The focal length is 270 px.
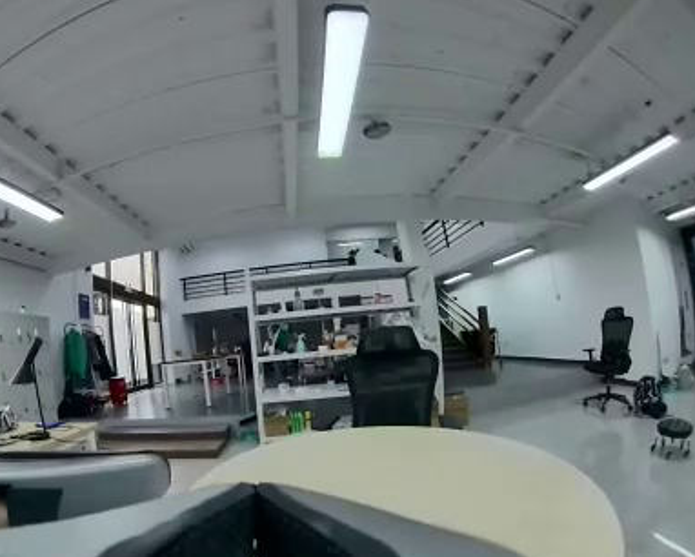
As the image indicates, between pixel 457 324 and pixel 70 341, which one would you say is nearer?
pixel 70 341

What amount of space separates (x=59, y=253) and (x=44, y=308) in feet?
2.882

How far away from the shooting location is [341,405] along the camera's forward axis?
3.106 metres

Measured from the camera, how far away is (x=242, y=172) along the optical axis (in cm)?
264.3

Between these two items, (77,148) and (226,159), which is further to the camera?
(226,159)

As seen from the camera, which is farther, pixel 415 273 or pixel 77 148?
pixel 415 273

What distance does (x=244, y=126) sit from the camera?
80.34 inches

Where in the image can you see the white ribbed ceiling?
[128, 48]

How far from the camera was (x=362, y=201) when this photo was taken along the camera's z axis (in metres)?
3.674

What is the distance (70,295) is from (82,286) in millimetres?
353

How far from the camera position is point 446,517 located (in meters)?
0.430

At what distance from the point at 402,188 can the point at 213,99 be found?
8.112ft

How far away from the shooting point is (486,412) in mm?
3227

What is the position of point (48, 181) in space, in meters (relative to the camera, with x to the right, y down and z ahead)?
(-2.545, -1.117, 1.562)

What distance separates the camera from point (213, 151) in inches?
88.33

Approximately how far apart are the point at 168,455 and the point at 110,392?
2587mm

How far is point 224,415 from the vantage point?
2.966 metres

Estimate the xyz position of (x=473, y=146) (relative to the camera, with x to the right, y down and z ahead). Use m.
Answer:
(1.350, -1.387, 2.903)
